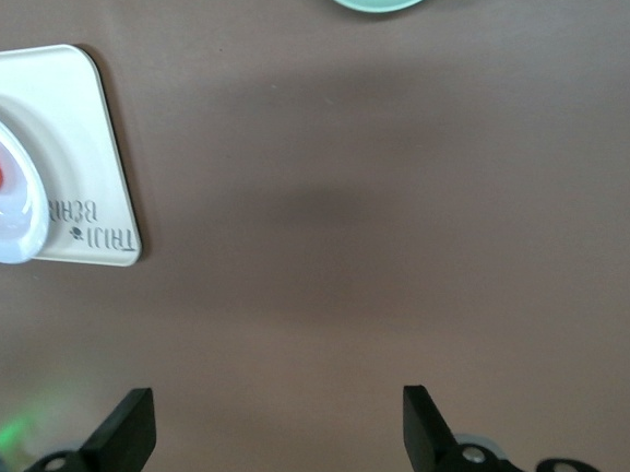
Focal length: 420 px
- Please give distance of the spot at (22, 101) from the spot at (478, 453). Measure in millimetres.
= 601
- Tell me if the spot at (48, 180) is farther away than the spot at (79, 382). (yes/no)
= No
- How far is the spot at (96, 105) to the spot at (48, 180) in millimetres?
= 142
